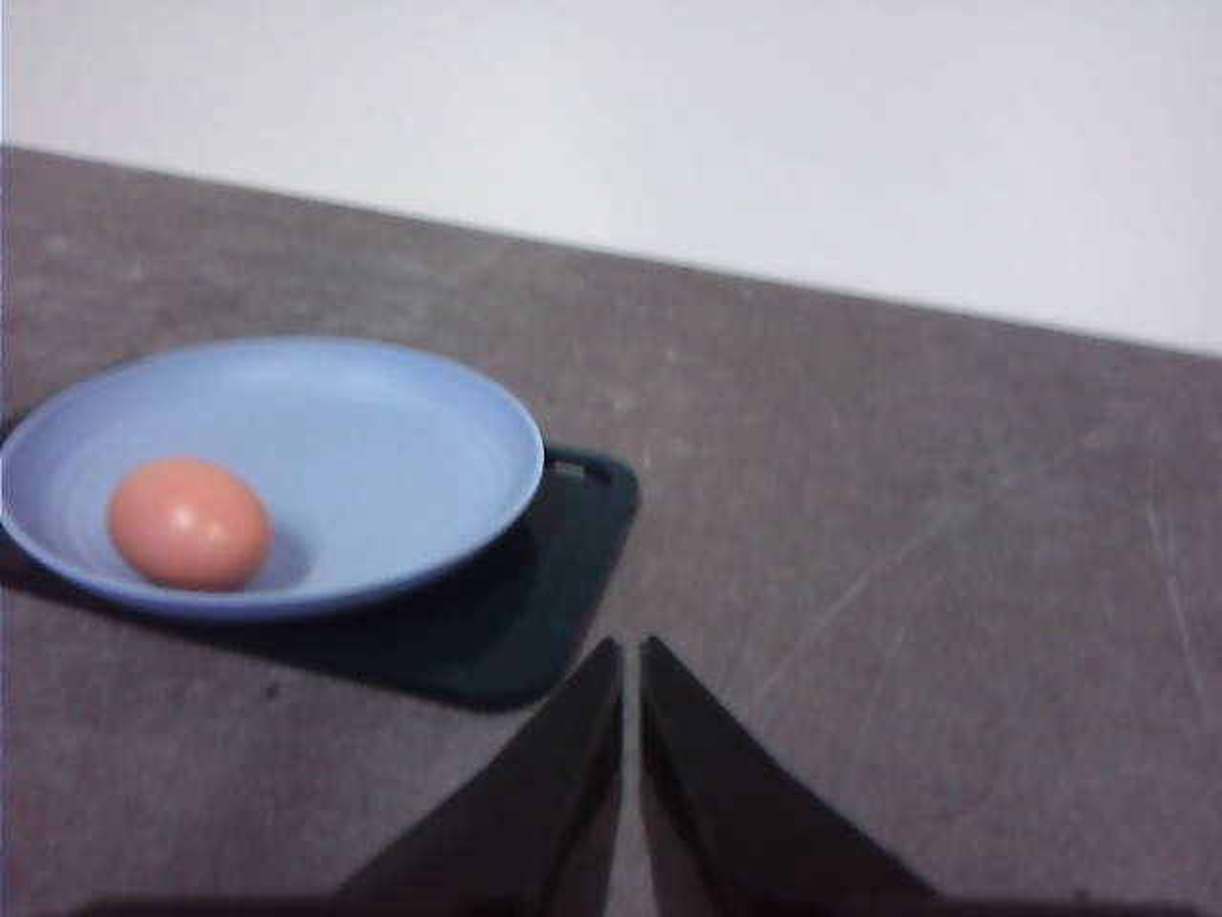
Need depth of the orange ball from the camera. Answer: About 28.0 centimeters
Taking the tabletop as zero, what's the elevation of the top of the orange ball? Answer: About 4.8 centimeters
